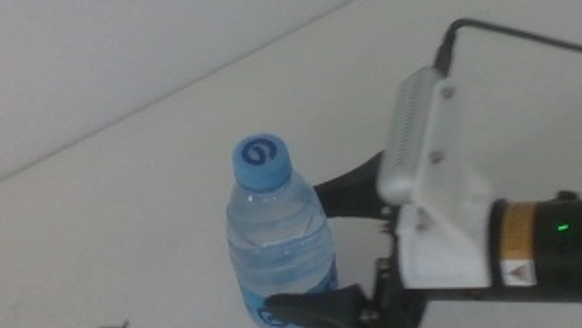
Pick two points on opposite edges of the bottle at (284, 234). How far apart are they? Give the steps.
Physical size ≈ 6.1 cm
Opposite edges: (229, 245), (329, 226)
Apparent size = √((329 − 229)² + (245 − 226)²) = 102 px
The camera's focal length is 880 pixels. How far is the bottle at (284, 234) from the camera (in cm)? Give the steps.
Distance from the camera = focal length × physical size ÷ apparent size = 880 × 6.1 ÷ 102 = 52.6 cm
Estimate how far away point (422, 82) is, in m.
0.480
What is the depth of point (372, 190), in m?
0.527
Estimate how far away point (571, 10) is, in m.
0.796
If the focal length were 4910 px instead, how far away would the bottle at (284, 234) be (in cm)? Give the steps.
Distance from the camera = focal length × physical size ÷ apparent size = 4910 × 6.1 ÷ 102 = 293.6 cm
